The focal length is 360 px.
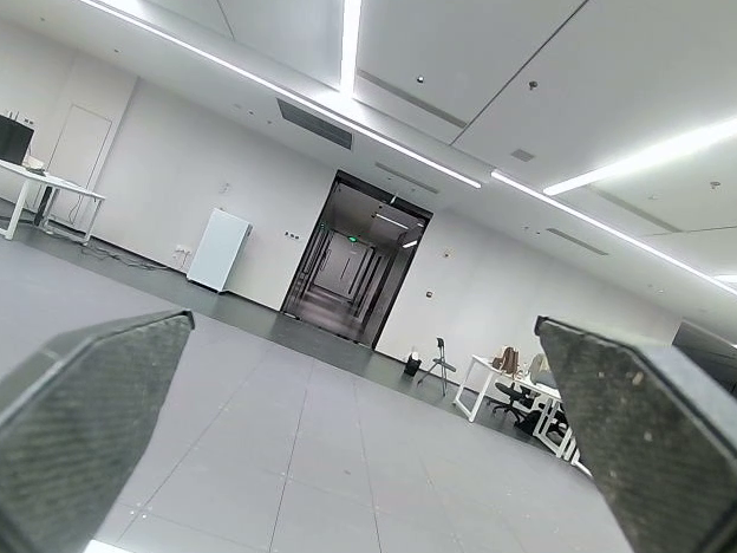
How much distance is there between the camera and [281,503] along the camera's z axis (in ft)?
4.753

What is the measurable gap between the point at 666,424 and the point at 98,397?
102mm

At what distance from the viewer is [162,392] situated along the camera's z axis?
91 millimetres

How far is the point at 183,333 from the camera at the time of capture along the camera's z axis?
3.86 inches

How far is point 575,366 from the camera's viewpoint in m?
0.080

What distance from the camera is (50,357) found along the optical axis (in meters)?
0.061

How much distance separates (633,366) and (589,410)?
0.059 feet

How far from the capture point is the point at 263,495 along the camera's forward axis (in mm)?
1455

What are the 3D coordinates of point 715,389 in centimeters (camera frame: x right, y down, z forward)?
(6.0, 1.9, 6.0)

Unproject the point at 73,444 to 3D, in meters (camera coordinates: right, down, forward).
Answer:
(-0.053, 0.030, 0.063)

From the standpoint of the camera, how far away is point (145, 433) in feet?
0.280

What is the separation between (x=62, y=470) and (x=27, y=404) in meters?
0.016

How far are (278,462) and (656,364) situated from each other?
195.9 centimetres

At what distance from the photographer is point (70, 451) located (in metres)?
0.062

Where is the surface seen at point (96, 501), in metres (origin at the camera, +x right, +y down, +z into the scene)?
(-0.056, 0.047, 0.071)

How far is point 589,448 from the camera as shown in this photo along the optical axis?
0.077 m
